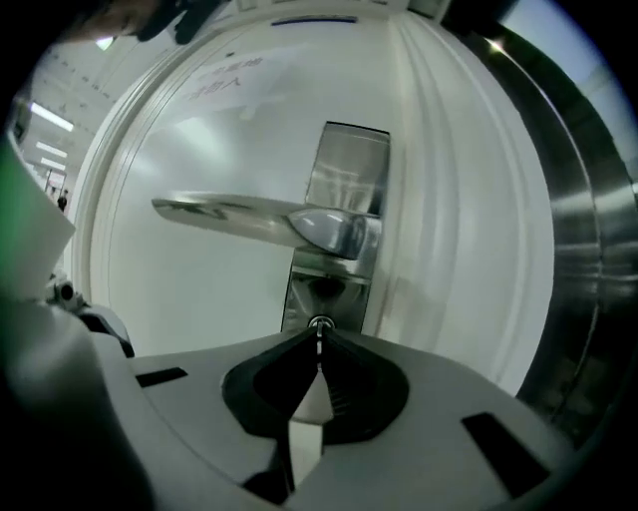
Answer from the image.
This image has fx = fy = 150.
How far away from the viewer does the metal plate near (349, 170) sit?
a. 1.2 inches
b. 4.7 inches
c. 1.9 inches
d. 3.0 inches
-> b
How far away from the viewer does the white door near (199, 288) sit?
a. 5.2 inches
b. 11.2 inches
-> a
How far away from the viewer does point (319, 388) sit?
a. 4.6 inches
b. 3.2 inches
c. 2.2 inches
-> a
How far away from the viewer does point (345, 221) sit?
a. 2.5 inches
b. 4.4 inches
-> a
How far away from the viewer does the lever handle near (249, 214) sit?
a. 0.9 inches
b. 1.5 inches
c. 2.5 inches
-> c
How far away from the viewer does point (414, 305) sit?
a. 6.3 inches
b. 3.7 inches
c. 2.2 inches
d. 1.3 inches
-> b
